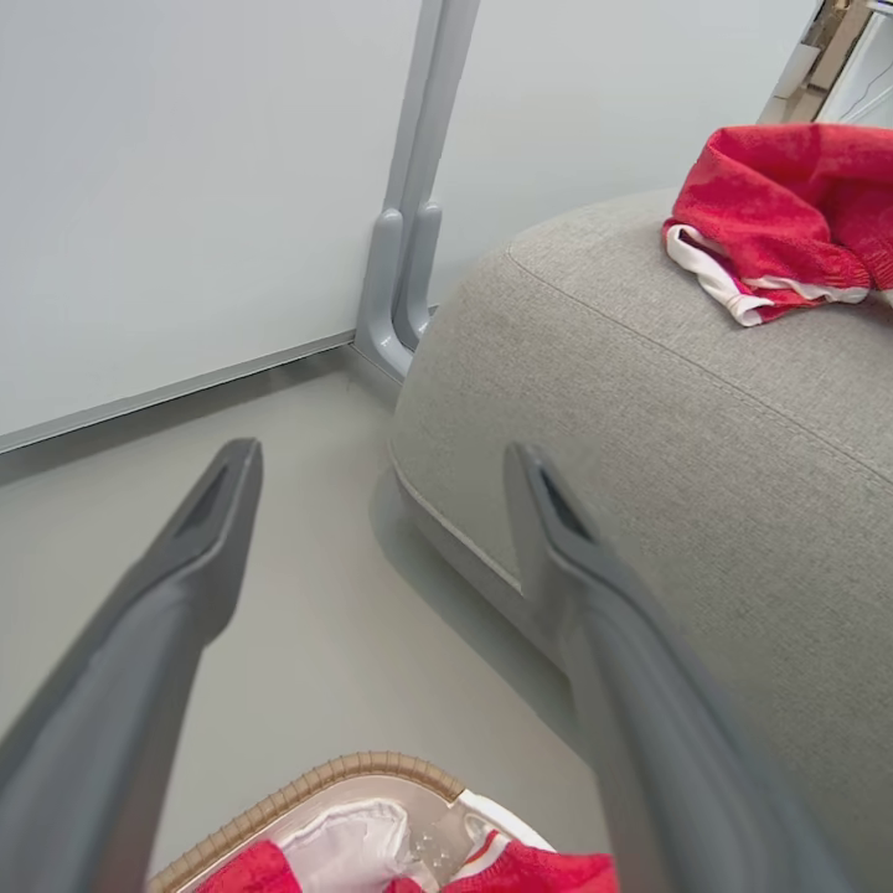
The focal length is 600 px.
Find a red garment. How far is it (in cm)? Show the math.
Pixel: (834, 212)
Edges: (886, 130), (886, 302)
Apparent size = 302 - 130 = 172 px
True size ~ 9.7 cm
Distance from the camera = focal length * true size / apparent size = 600 * 9.7 / 172 = 33.8 cm
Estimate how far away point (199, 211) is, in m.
0.53
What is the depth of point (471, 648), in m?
0.54
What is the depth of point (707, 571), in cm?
34.5
